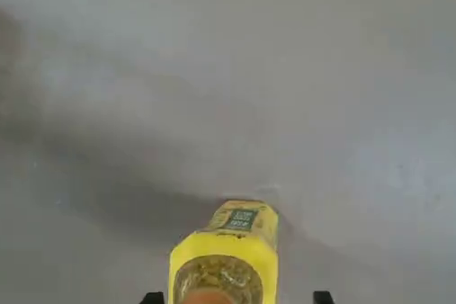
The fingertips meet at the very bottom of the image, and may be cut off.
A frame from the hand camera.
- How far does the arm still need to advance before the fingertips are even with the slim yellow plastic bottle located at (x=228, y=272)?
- 1.1 cm forward.
